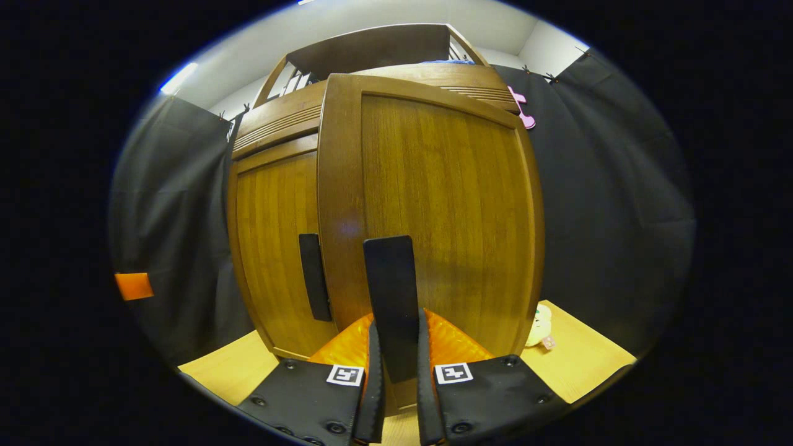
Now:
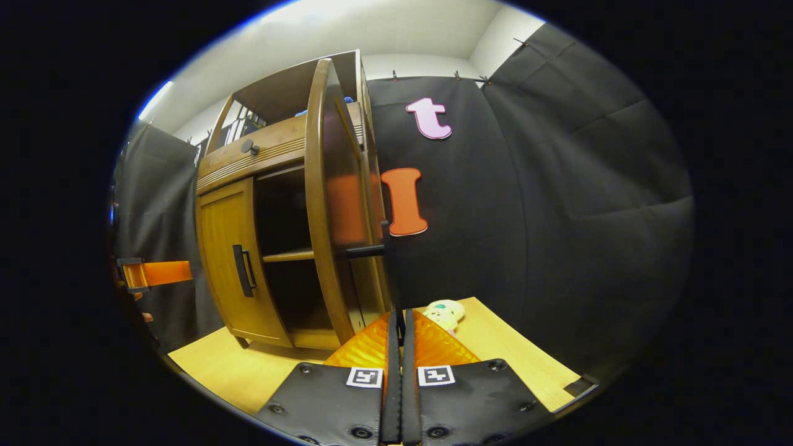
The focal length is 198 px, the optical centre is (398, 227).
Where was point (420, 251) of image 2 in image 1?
hidden
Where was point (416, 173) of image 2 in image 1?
hidden
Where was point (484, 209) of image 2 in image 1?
[568, 209]
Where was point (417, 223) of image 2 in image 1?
hidden
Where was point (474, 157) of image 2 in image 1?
[559, 153]
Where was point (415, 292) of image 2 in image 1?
hidden
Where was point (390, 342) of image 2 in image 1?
on the gripper
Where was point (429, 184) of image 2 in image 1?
hidden
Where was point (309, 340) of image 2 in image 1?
hidden
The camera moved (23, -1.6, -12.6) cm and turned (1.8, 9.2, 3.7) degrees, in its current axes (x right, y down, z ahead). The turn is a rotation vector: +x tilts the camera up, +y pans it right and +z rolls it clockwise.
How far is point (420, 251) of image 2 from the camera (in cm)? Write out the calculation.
Same point in image 1: hidden, so can't triangulate
Estimated depth ≈ 90.6 cm
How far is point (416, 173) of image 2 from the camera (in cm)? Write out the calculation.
Same point in image 1: hidden, so can't triangulate
Estimated depth ≈ 88.8 cm
